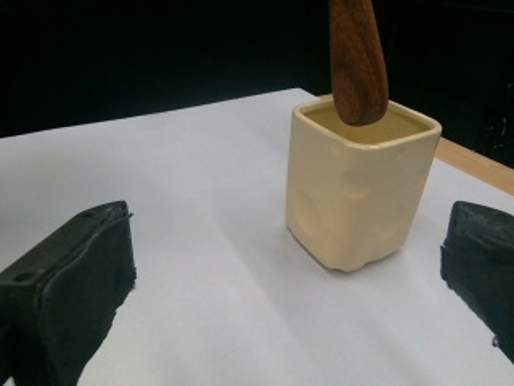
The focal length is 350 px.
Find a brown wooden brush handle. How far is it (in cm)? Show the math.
Location: (357, 55)
Opposite edges: (332, 63), (383, 60)
Apparent size = √((383 − 332)² + (63 − 60)²) = 51 px
Real size ≈ 2.7 cm
Distance from the camera = focal length × real size ÷ apparent size = 350 × 2.7 ÷ 51 = 18.5 cm
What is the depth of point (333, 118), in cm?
27.5
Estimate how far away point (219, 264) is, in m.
0.28
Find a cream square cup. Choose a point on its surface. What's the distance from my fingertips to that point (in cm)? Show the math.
Where the fingertips would meet: at (285, 213), depth ≈ 11.2 cm
Cream square cup: at (358, 168), depth ≈ 21.0 cm
Forward = object depth − fingertip depth = 21.0 − 11.2 = 9.8 cm
Right of the fingertips ≈ 5.2 cm
Down from the fingertips ≈ -2.1 cm
Distance = √(forward² + right² + down²) = √(9.8² + 5.2² + (-2.1)²) = 11.3 cm
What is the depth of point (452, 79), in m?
1.35
